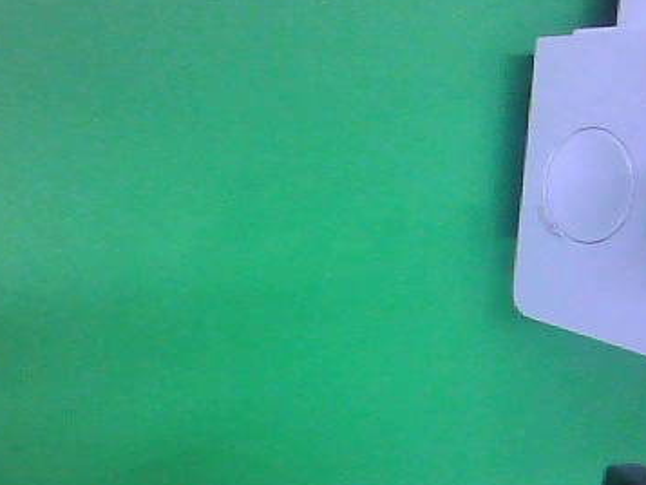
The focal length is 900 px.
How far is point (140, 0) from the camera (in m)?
0.241
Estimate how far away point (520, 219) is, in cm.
29.8
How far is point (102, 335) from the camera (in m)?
0.262
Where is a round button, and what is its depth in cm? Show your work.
Pixel: (587, 192)
Endpoints: (588, 129), (588, 241)
Size in the image = 241 - 129 = 112 px
True size ≈ 3.3 cm
Depth = focal length * true size / size in the image = 900 * 3.3 / 112 = 26.5 cm
